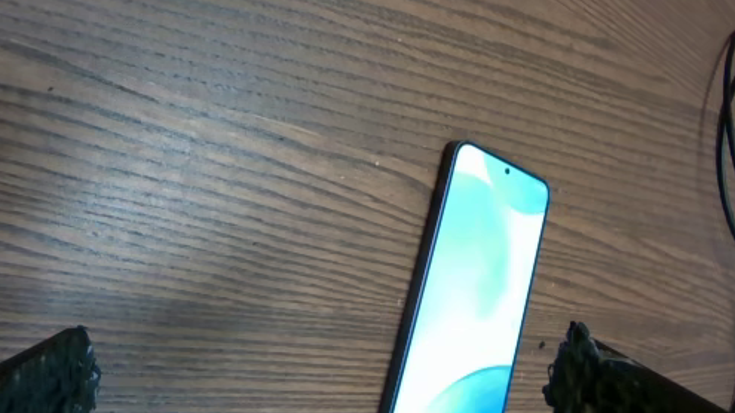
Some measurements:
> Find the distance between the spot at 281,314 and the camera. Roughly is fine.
The depth is 19 centimetres.
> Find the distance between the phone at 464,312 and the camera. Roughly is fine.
The depth is 24 centimetres.
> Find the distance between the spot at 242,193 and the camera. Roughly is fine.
The depth is 18 centimetres.
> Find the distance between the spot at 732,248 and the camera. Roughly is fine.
The depth is 43 centimetres.
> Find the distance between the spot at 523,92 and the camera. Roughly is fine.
The depth is 27 centimetres.
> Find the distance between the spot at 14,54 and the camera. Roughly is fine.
The depth is 14 centimetres.
